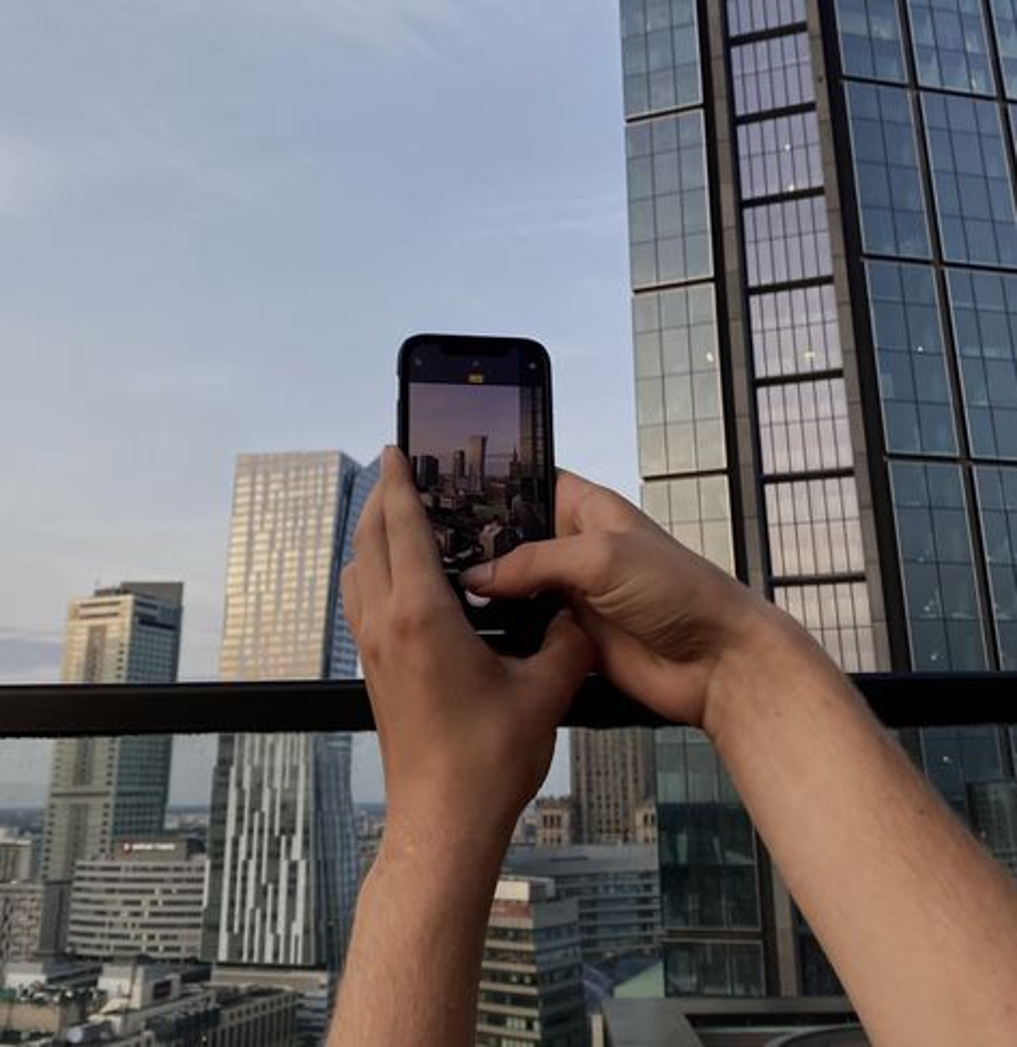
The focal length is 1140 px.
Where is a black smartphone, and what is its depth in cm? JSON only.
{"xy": [482, 463], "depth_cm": 50.8}
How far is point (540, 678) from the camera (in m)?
0.399
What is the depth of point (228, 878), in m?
0.642
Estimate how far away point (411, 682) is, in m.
0.379
